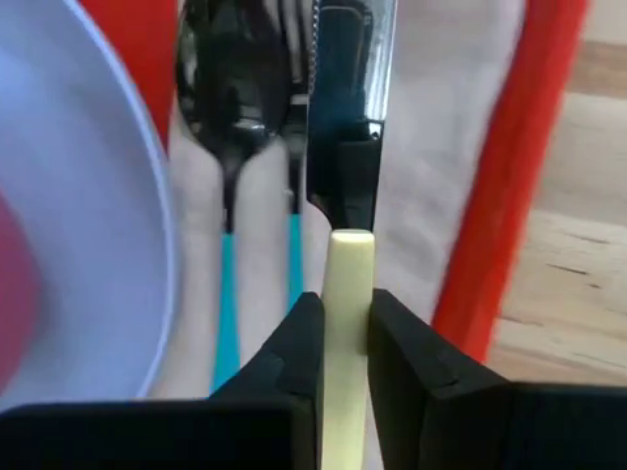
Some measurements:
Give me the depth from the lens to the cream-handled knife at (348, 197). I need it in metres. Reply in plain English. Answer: 0.103m or so.
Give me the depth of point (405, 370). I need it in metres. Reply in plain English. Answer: 0.067m or so.
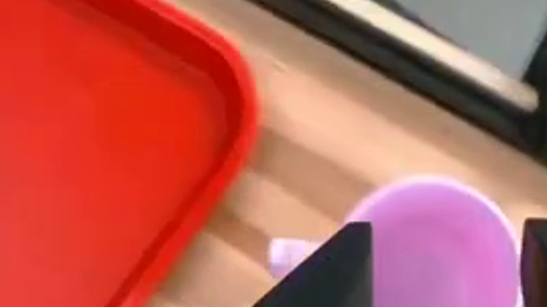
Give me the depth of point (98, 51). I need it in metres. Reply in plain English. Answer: 0.454m or so.
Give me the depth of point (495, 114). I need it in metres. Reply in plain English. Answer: 0.392m or so.
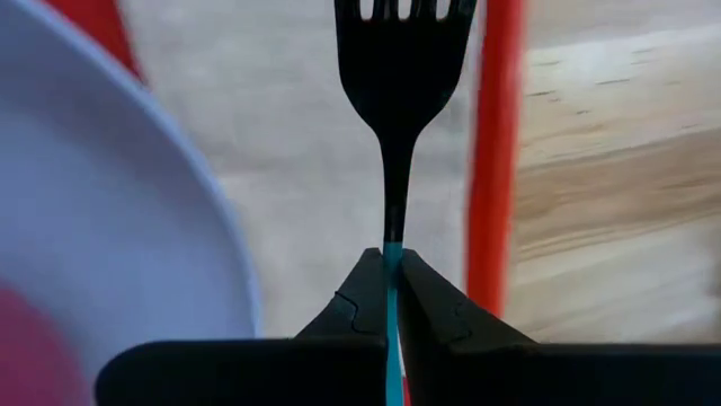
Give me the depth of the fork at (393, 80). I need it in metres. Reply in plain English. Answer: 0.085m or so.
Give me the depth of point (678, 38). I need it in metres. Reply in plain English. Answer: 0.187m or so.
